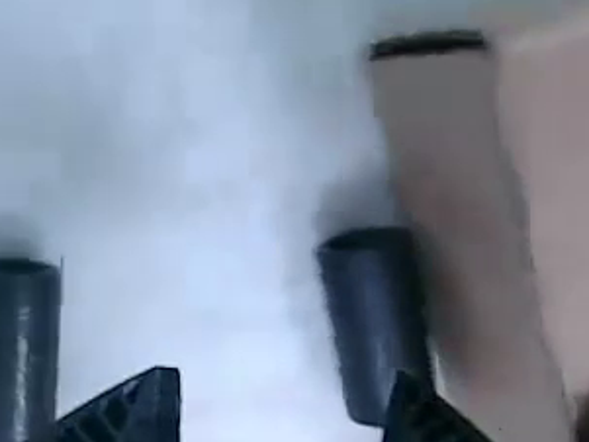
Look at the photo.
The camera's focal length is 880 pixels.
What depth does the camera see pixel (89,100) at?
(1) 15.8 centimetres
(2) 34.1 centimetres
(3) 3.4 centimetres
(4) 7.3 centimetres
(1)
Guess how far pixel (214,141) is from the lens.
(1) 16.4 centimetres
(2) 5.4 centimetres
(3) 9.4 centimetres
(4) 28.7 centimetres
(1)
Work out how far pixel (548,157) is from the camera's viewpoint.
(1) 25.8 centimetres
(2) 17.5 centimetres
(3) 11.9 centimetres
(2)
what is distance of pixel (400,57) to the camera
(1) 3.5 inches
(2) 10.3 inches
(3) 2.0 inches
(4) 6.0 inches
(4)
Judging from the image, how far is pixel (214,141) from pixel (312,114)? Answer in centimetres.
1.9 centimetres
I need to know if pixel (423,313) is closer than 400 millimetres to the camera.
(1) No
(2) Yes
(2)
